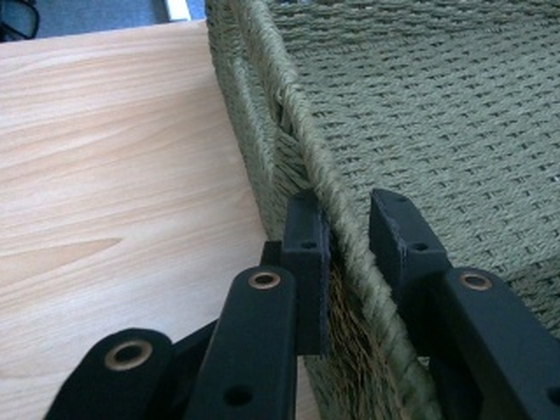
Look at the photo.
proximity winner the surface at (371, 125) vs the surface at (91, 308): the surface at (91, 308)
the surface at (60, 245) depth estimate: 8.2 inches
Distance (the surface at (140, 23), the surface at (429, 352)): 61.6 inches
